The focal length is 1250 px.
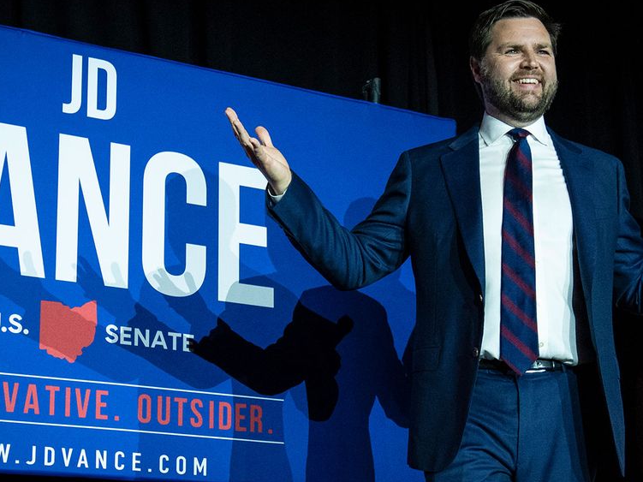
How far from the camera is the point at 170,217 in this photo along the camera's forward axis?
3.10 meters

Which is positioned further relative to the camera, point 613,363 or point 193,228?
point 193,228

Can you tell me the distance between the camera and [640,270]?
8.56ft

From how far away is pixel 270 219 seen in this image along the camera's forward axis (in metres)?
3.26

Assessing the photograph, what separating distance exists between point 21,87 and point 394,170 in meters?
0.93

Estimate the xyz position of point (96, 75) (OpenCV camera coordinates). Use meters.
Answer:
(-0.55, -0.40, 3.06)

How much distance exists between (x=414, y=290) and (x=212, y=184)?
0.65 meters

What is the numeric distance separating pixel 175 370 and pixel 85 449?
30 cm

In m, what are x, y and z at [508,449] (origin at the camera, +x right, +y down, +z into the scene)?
(0.35, 0.39, 2.31)

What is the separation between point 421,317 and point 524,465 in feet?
1.21

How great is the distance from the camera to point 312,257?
2384mm

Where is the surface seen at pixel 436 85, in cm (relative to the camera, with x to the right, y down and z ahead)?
(36, -49, 392)

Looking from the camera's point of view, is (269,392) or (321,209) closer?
(321,209)

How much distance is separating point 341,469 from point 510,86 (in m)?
1.10

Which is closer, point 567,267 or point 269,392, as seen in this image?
point 567,267

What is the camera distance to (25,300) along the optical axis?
2829mm

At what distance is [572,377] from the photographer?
2.40 meters

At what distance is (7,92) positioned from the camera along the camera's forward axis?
2.93 meters

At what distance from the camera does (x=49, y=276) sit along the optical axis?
9.43 feet

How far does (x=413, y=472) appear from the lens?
327cm

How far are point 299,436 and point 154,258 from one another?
57 centimetres
